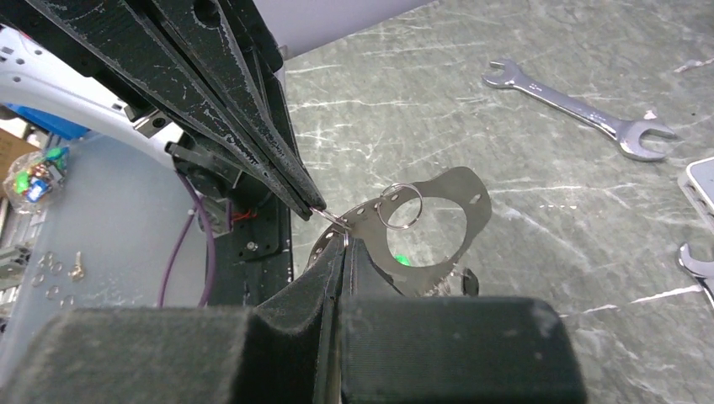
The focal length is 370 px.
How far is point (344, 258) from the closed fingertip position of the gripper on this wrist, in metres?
0.032

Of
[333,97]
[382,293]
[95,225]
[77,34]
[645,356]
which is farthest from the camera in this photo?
[95,225]

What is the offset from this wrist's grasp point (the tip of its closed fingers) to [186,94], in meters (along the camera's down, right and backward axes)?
(-0.055, -0.055, 0.025)

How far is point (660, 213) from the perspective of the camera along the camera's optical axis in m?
0.345

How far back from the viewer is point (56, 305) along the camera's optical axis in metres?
0.554

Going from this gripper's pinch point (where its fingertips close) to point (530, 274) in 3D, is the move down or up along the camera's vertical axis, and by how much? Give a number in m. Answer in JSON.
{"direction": "down", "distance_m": 0.055}

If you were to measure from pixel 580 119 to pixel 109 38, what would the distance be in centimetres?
44.5

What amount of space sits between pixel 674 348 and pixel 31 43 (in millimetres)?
655

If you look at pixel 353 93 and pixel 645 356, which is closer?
pixel 645 356

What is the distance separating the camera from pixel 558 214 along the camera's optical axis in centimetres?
37.6

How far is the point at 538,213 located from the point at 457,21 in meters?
0.331

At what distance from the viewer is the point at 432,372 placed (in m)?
0.030

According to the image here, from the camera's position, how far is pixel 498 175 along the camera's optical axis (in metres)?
0.416

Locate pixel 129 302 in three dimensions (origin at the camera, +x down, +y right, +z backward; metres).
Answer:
(0.144, -0.329, -0.508)

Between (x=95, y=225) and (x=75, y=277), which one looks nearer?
(x=75, y=277)

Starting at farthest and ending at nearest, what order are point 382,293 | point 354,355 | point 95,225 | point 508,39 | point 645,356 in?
point 95,225, point 508,39, point 645,356, point 382,293, point 354,355

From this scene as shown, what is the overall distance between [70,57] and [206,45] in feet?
0.172

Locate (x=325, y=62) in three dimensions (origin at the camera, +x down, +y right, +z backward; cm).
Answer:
(-22.9, -6.4, -60.7)

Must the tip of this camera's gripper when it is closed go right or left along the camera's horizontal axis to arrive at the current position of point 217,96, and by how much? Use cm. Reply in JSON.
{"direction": "left", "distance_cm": 4.5}

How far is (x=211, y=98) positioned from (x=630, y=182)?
40.2cm

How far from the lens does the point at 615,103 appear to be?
0.409 meters

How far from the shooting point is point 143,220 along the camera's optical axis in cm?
57.5

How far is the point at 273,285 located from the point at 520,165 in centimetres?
32.4

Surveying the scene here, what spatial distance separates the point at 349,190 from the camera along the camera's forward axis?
475mm

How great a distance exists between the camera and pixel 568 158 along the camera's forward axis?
398 millimetres

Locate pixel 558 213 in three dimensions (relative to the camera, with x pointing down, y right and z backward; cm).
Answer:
(1.4, 20.2, -37.6)

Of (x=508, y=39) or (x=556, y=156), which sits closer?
(x=556, y=156)
